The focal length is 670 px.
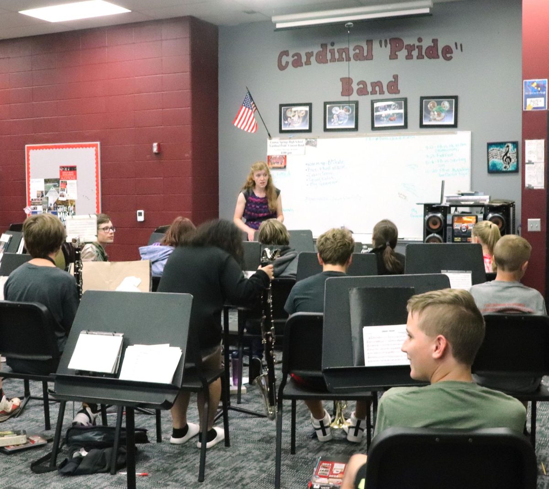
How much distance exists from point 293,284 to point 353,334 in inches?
59.8

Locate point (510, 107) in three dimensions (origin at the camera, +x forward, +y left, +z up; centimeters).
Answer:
(661, -234, 137)

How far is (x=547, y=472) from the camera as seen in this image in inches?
120

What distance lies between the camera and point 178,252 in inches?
130

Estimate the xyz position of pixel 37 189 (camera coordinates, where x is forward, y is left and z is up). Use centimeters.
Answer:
(850, 302, 70)

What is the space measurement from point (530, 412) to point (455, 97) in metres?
3.80

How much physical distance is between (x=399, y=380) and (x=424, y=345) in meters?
0.90

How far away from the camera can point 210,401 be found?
3.32m

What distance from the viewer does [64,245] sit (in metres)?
5.01

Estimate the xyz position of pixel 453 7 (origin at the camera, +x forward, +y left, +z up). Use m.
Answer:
(6.77, -1.82, 2.42)

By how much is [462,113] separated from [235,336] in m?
3.40

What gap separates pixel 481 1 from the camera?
6.64 m

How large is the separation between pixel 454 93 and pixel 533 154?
1.33m

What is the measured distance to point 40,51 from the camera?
827 cm

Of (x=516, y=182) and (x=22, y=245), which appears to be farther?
(x=516, y=182)

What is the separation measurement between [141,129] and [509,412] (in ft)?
22.4

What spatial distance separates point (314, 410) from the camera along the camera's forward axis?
11.2ft

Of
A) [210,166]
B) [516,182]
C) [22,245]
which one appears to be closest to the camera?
[22,245]

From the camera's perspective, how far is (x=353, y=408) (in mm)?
4082

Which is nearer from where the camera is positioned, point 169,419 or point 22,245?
point 169,419

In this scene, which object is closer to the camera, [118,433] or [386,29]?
[118,433]

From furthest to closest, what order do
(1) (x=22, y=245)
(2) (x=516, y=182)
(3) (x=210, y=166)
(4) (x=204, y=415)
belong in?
(3) (x=210, y=166) → (2) (x=516, y=182) → (1) (x=22, y=245) → (4) (x=204, y=415)

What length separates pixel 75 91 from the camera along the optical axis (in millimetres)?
8133
